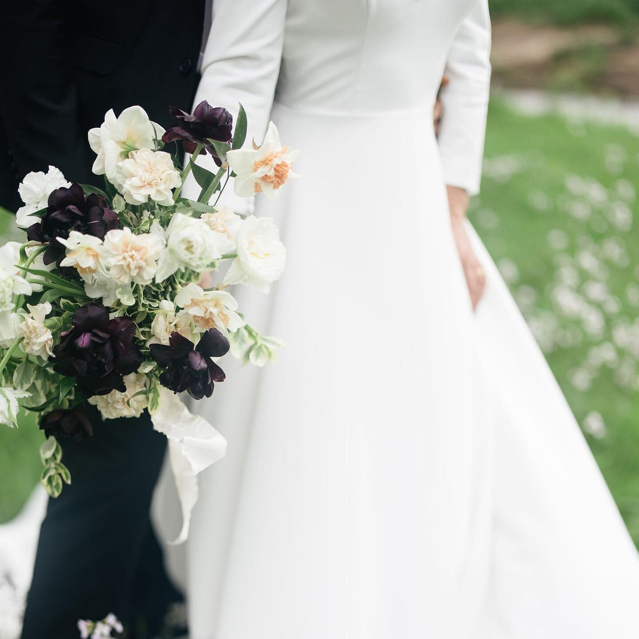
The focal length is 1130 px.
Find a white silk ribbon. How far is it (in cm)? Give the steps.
Position in the image: (187, 449)
Edges: (175, 394), (185, 540)
Apparent span = √((185 − 175)² + (540 − 394)²) = 146 px
Real span ≈ 18.0 cm
Distance from the camera = focal length × real span ÷ apparent span = 1130 × 18.0 ÷ 146 = 139.3 cm
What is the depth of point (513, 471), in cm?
175.9
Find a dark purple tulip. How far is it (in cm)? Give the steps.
Position in the image: (98, 350)
Edges: (95, 393), (99, 304)
Apparent span = √((99 − 95)² + (393 − 304)²) = 89 px
Real span ≈ 10.0 cm
Distance from the camera = focal length × real span ÷ apparent span = 1130 × 10.0 ÷ 89 = 127.0 cm
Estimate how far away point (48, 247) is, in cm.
128.5
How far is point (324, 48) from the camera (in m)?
1.557
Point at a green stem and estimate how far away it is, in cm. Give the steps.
Position in the image: (188, 169)
Edges: (174, 199), (200, 142)
Apparent span = √((200 − 174)² + (199 − 142)²) = 63 px
Real span ≈ 7.3 cm
Distance from the camera = focal length × real span ÷ apparent span = 1130 × 7.3 ÷ 63 = 130.9 cm
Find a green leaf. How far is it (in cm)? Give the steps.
Position in the image: (239, 128)
Edges: (237, 148), (241, 103)
Apparent span = √((241 − 237)² + (148 − 103)²) = 45 px
Real span ≈ 5.3 cm
Distance from the camera = focal length × real span ÷ apparent span = 1130 × 5.3 ÷ 45 = 133.1 cm
